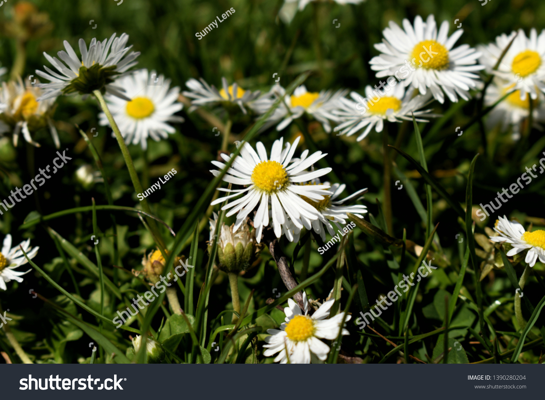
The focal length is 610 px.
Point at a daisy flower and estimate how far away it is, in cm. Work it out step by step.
Location: (272, 186)
Edges: (210, 171), (329, 192)
Size in pixels = sqrt((329 - 210)^2 + (192 - 171)^2) = 121 px
True size ≈ 2.3 cm
Distance = focal length * true size / size in pixels = 610 * 2.3 / 121 = 11.6 cm
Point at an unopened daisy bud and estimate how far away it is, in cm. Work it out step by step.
Location: (235, 247)
Edges: (212, 219), (249, 266)
Size in pixels = sqrt((249 - 212)^2 + (266 - 219)^2) = 60 px
True size ≈ 1.1 cm
Distance = focal length * true size / size in pixels = 610 * 1.1 / 60 = 11.2 cm
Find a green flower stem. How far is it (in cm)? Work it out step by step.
Location: (128, 162)
Edges: (98, 90), (163, 248)
Size in pixels = sqrt((163 - 98)^2 + (248 - 90)^2) = 171 px
True size ≈ 3.5 cm
Distance = focal length * true size / size in pixels = 610 * 3.5 / 171 = 12.5 cm
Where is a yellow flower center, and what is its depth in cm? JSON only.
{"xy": [430, 55], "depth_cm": 14.0}
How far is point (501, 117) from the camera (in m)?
0.173
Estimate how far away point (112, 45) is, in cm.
12.1
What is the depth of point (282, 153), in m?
0.125
